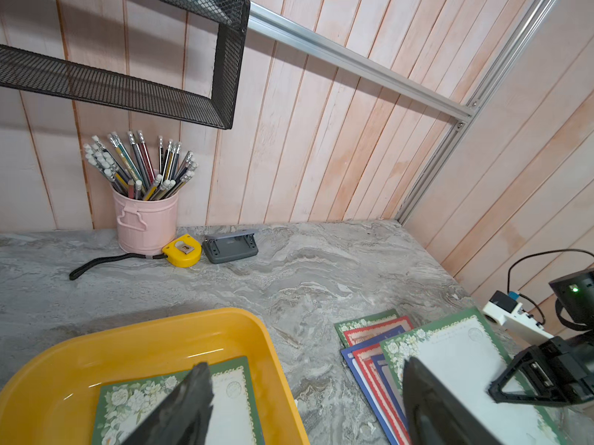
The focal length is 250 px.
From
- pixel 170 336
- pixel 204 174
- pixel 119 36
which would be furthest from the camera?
pixel 204 174

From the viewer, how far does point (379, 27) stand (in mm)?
484

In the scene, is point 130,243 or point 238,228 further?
point 238,228

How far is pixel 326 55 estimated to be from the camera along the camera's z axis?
453 millimetres

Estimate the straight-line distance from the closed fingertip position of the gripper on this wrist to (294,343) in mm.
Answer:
339

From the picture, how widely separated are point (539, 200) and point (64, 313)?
0.962 meters

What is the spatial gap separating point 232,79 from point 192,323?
0.284 meters

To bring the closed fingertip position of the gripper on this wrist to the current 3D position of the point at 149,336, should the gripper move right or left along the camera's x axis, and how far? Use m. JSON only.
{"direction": "left", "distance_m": 0.178}

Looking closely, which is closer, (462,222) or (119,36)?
(119,36)

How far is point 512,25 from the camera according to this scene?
23.61 inches

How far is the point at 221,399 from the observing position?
12.46 inches

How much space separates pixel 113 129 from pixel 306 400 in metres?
0.479

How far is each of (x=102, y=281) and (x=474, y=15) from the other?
87.4 centimetres

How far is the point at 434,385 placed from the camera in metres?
0.073

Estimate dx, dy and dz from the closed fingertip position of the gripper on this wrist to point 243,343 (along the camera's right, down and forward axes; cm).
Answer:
(-8.0, 10.9, 26.3)

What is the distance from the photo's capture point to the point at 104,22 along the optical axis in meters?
0.335

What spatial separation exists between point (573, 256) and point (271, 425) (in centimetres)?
73.6

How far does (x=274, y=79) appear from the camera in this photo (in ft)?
1.524

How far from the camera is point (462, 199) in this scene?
29.05 inches

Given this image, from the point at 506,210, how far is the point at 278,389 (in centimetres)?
72.3

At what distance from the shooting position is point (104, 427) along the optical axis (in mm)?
266

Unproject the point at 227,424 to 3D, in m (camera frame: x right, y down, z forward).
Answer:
(-0.083, 0.227, 0.299)

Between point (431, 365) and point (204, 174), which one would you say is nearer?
point (431, 365)

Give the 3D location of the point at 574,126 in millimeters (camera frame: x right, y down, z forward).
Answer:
(634, -205, 545)

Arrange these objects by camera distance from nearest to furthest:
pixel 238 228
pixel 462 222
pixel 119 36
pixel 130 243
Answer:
pixel 119 36, pixel 130 243, pixel 238 228, pixel 462 222

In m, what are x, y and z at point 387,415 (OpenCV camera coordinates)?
(0.136, 0.270, 0.361)

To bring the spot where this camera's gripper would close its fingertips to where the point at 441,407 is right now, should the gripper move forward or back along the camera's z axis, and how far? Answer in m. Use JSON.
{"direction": "back", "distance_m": 0.029}
